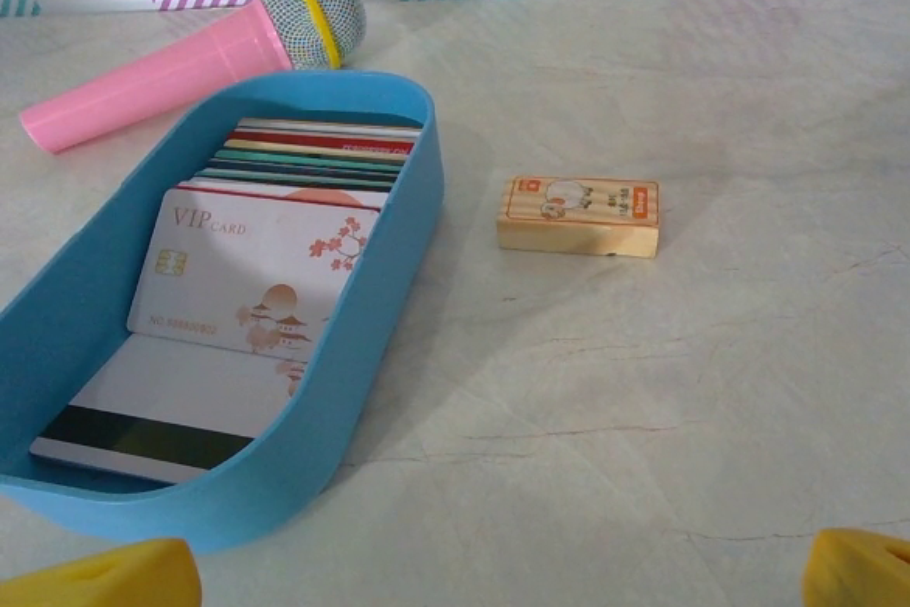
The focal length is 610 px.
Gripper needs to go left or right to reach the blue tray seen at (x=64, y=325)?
left
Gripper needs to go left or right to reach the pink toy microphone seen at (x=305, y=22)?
left
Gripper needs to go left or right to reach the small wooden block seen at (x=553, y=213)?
right
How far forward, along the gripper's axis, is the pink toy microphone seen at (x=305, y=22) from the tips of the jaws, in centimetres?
28.1 cm
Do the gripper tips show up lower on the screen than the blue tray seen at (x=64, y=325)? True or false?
true
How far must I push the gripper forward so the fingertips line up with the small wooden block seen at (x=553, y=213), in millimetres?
164 mm
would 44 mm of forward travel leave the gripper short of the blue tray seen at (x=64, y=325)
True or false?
true
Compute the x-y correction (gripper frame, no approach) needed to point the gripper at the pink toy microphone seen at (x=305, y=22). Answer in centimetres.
9.7 cm to the left, 8.1 cm up
